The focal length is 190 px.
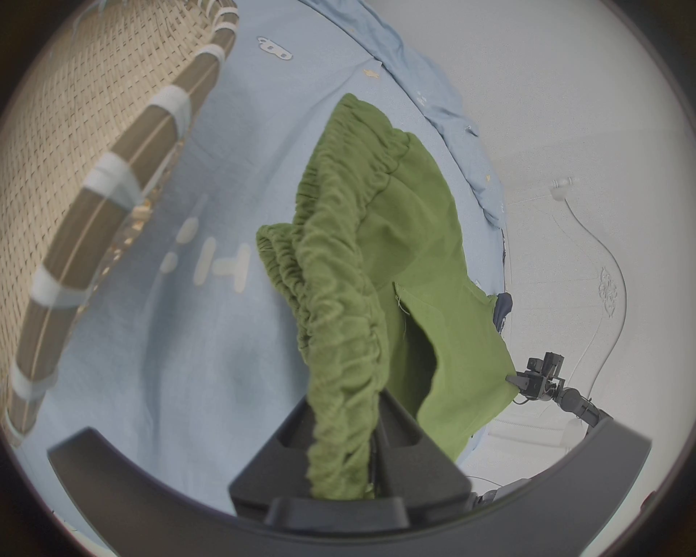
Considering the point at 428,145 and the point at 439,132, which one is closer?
the point at 428,145

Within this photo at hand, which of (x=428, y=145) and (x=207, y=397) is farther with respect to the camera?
(x=428, y=145)

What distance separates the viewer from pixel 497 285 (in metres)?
0.670

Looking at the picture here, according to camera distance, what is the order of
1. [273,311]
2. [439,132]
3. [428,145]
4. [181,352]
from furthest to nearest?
[439,132]
[428,145]
[273,311]
[181,352]

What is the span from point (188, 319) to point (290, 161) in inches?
5.07

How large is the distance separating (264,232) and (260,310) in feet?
0.158

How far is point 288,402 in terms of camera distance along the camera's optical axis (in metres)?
0.115

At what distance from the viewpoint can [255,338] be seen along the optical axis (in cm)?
10.6

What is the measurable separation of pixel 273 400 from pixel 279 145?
18.6cm

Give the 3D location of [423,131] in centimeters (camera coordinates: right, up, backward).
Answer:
(16.4, 31.6, -32.0)

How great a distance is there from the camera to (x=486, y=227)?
60.6 centimetres

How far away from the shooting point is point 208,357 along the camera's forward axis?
0.285 feet

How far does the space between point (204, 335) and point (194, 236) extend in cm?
5.5

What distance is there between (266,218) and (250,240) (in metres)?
0.019

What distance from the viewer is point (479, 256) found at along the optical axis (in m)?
0.475

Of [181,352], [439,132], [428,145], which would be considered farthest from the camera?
[439,132]

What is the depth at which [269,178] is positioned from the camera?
117 mm

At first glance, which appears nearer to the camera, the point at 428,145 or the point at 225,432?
the point at 225,432

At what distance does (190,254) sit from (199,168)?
0.175 feet

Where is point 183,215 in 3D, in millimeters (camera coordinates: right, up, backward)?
(-90, 35, -80)

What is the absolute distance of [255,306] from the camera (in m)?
0.108

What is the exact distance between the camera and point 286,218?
125 mm

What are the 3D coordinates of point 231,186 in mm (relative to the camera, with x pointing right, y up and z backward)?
(-72, 58, -99)
